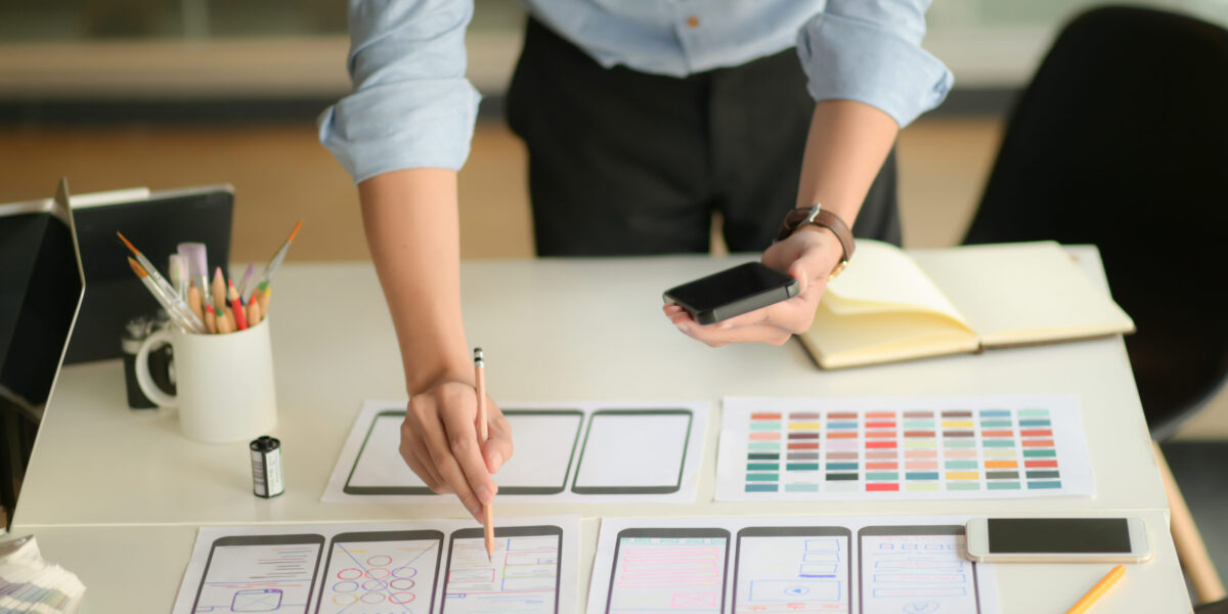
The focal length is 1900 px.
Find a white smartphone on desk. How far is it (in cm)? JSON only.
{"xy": [1057, 541], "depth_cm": 139.7}
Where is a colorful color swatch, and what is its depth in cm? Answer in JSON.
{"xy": [902, 448], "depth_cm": 152.7}
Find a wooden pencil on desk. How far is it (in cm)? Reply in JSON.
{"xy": [483, 438], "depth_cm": 144.1}
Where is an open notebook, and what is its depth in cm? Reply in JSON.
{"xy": [957, 303], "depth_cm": 174.1}
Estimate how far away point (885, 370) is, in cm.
165.2
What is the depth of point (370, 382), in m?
1.672
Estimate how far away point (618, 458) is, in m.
1.534
